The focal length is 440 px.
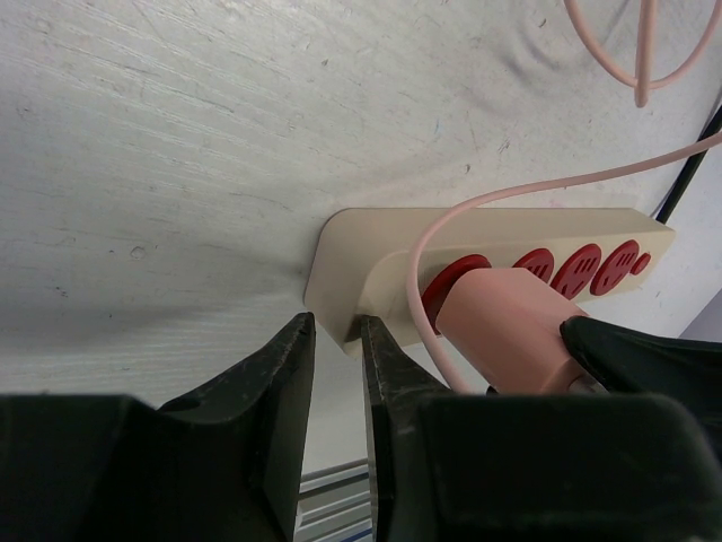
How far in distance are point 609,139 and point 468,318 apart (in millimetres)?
149

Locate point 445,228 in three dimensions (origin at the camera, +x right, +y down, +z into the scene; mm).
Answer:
(34, -17, 163)

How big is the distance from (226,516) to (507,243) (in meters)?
0.14

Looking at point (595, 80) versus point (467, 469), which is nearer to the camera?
point (467, 469)

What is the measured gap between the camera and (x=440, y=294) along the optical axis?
0.524 feet

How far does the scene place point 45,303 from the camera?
0.383 feet

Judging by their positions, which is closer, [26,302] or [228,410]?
[228,410]

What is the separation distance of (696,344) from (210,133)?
5.87 inches

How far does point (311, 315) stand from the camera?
5.80 inches

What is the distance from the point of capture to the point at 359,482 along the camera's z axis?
0.32m

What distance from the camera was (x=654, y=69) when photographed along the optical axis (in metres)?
0.21

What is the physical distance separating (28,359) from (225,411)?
3.46 inches

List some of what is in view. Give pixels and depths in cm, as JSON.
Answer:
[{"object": "strip", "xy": [340, 254], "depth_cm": 14.6}]

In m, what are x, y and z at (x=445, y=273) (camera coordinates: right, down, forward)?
(0.033, -0.001, 0.157)

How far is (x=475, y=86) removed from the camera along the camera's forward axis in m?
0.16

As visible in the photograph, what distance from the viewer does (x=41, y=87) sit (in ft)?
0.30

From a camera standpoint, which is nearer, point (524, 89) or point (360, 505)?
point (524, 89)

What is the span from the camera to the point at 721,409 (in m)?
0.11
